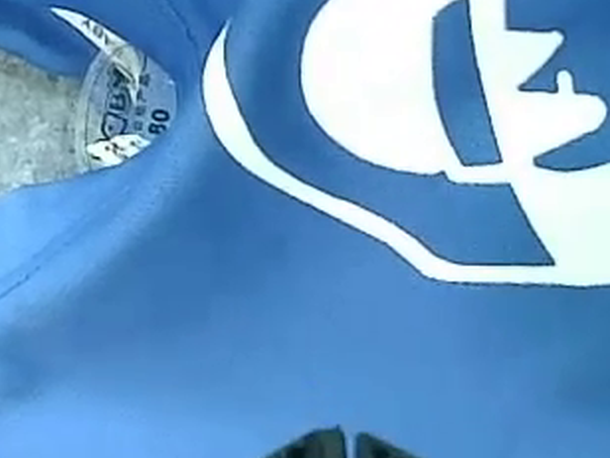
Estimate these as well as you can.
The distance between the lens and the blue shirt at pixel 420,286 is 171 mm.
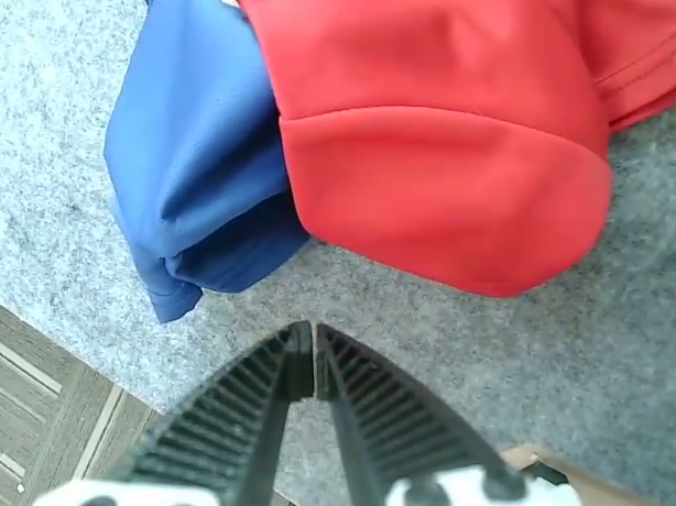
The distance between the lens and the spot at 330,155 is 143 mm.
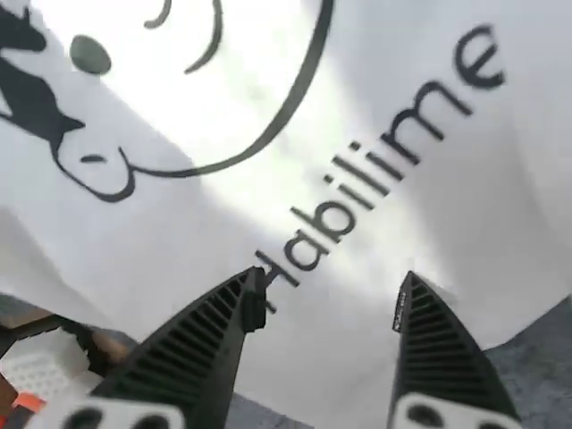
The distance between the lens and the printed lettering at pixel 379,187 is 119 mm.
